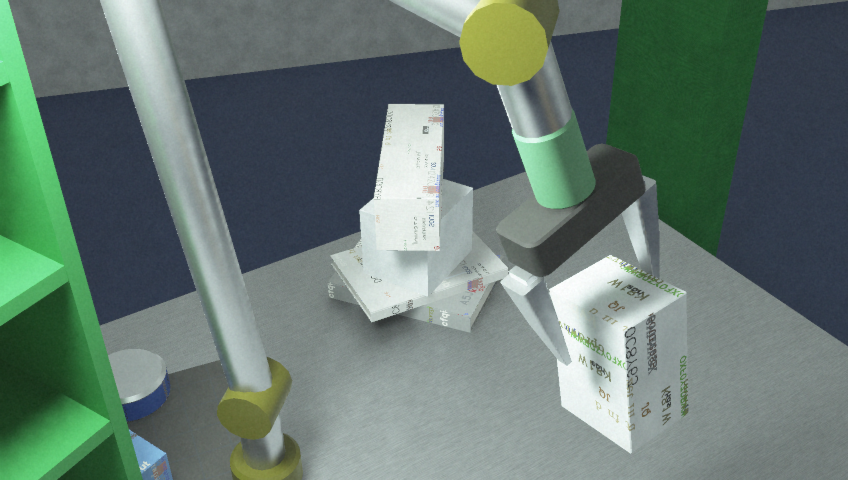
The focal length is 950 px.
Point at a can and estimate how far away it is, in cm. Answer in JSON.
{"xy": [140, 381], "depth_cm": 100.8}
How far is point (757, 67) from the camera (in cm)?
325.3
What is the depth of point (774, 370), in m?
1.060
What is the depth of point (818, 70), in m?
3.227
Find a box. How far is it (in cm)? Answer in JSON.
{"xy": [623, 351], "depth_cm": 69.0}
